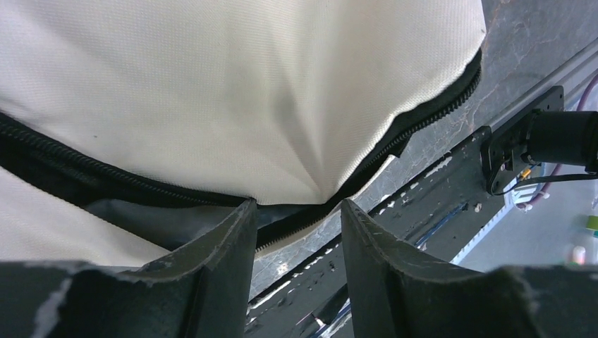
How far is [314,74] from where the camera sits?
16.5cm

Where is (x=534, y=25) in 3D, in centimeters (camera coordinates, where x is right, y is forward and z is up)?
(28.0, 36.7, 17.6)

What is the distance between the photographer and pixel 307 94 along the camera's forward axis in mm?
168

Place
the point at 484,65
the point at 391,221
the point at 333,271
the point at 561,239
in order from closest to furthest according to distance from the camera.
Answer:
the point at 333,271, the point at 391,221, the point at 484,65, the point at 561,239

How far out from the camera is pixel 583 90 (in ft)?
1.586

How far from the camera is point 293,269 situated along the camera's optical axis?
0.738ft

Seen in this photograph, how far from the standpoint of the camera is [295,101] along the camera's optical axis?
0.169 metres

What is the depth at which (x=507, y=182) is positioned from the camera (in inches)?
14.51

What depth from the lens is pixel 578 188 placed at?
53.1cm

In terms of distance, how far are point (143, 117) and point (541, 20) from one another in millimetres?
466

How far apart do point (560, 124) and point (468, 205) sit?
0.140m

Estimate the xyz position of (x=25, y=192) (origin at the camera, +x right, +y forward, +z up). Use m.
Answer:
(-0.114, 0.123, -0.009)

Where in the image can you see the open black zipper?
[395,134]

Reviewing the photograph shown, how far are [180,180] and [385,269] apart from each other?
0.392 ft

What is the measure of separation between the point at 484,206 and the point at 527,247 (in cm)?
16.5

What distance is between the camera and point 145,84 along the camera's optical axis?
0.453ft

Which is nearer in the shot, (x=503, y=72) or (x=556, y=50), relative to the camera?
(x=503, y=72)

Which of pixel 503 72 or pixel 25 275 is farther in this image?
pixel 503 72
